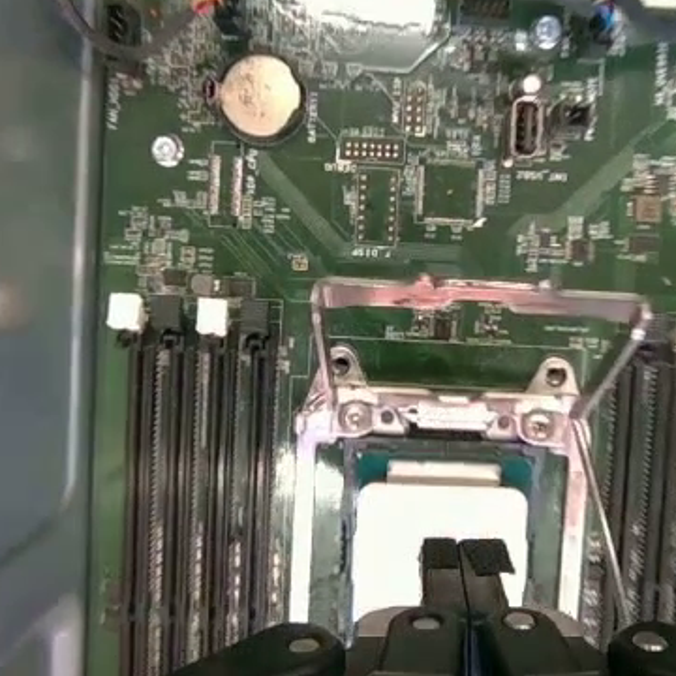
the round coin battery span across - 2.1 centimeters.
distance camera to the green motherboard - 19.4 centimeters.
the cpu depth (from camera) - 18.9 centimeters.
